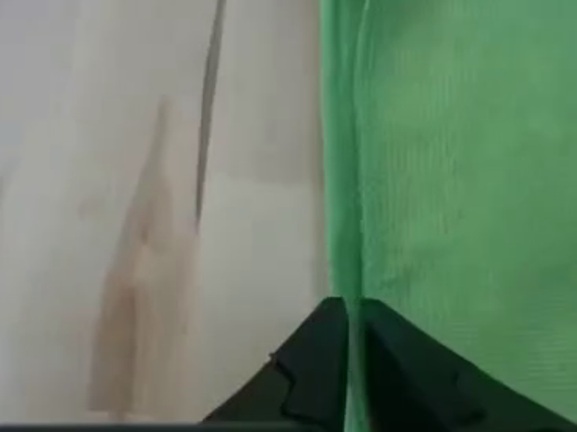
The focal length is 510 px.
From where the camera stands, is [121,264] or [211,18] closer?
[121,264]

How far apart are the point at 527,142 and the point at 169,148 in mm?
103

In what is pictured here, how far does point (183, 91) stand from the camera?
5.99 inches

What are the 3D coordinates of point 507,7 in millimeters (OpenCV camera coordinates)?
(67, -64, 155)

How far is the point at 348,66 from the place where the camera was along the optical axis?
0.151 m

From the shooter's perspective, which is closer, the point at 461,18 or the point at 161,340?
the point at 161,340

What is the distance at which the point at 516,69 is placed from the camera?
0.150 meters

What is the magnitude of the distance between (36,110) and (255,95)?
0.063 m

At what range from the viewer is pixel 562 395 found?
0.126 meters

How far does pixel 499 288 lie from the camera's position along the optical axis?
13.3 cm

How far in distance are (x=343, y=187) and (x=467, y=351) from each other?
0.179 ft

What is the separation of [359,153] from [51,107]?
0.295ft

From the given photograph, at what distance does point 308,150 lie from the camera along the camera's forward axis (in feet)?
0.484

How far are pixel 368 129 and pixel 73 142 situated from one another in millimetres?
84

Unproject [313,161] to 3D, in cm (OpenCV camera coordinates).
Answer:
(0.7, -1.6, 14.7)

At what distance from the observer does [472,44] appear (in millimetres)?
152

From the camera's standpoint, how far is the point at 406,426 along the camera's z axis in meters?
0.070

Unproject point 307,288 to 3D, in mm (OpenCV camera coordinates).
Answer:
(5, 19, 136)

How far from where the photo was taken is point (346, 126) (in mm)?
147

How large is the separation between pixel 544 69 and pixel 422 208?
58mm
